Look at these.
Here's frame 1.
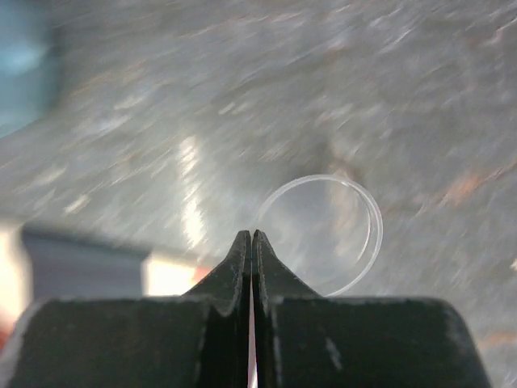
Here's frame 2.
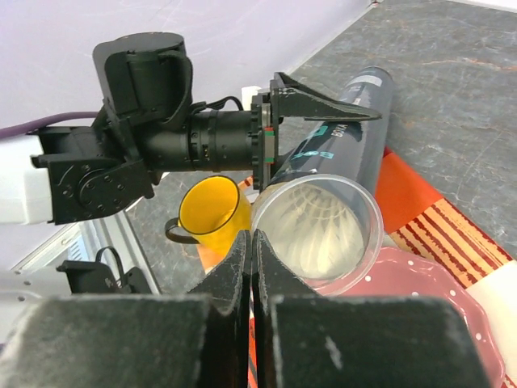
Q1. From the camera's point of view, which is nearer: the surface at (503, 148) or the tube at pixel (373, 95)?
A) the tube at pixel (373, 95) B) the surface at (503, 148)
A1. A

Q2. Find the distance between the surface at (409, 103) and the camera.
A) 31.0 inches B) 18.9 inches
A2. B

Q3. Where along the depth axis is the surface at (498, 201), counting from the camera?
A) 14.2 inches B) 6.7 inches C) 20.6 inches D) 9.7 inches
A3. A

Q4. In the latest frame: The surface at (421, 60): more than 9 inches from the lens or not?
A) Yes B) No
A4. A

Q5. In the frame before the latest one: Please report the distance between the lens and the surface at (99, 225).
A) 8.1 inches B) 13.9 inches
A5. A

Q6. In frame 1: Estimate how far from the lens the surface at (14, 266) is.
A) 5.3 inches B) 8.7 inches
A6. B

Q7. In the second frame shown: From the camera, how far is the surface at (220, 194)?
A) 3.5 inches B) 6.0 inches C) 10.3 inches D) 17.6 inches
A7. D

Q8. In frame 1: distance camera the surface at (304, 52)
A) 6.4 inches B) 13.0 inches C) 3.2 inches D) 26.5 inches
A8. A

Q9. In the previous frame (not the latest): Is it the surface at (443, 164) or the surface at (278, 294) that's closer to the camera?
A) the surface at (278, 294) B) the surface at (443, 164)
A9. A

